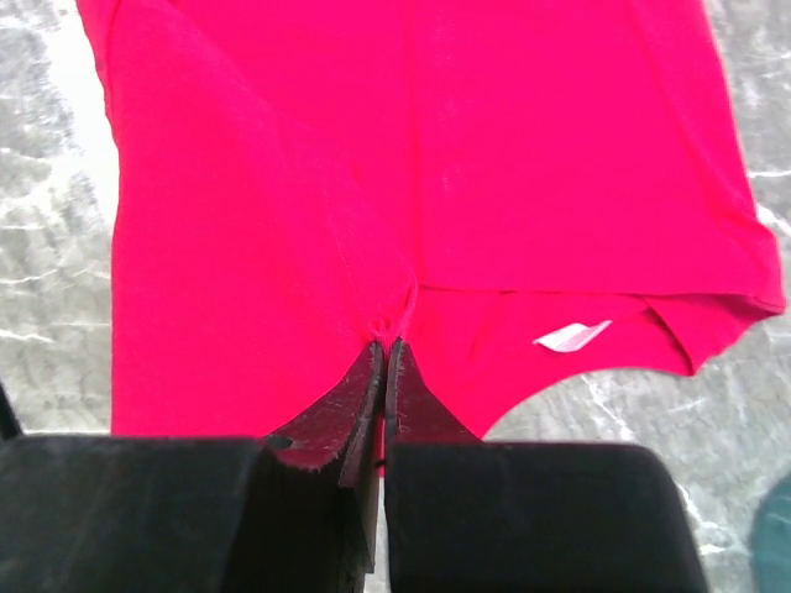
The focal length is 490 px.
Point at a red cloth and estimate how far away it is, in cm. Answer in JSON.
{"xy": [471, 178], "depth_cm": 25.9}
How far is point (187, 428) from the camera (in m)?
0.227
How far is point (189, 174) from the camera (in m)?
0.223
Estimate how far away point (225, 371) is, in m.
0.227
